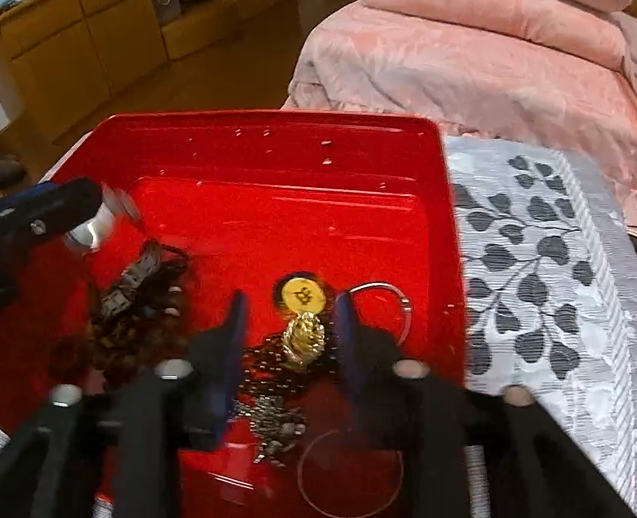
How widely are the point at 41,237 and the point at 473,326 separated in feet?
0.687

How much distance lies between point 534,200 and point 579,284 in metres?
0.080

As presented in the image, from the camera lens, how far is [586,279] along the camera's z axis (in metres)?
0.199

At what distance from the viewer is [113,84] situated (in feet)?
4.296

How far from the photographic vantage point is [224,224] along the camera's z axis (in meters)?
0.251

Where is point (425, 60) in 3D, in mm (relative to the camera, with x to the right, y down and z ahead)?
(191, -334, 545)

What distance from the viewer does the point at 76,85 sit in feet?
3.762

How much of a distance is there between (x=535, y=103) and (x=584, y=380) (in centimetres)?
50.2

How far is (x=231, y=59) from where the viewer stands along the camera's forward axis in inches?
61.56

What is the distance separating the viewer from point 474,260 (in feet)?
0.717

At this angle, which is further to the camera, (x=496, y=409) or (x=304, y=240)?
(x=304, y=240)

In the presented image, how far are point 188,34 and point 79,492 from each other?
6.483 feet

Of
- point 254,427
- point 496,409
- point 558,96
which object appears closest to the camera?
point 496,409

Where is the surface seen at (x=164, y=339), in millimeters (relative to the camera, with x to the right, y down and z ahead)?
(-83, 46, 185)

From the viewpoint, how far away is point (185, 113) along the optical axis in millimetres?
225

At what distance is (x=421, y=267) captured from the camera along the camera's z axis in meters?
0.219

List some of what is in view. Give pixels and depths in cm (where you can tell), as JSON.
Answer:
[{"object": "gold round charm", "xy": [300, 296], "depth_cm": 20.2}, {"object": "thin ring", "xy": [351, 477]}, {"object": "gold pendant", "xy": [303, 338], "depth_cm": 17.8}, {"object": "silver chain", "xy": [274, 424]}]

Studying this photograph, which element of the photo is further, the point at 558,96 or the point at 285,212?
the point at 558,96
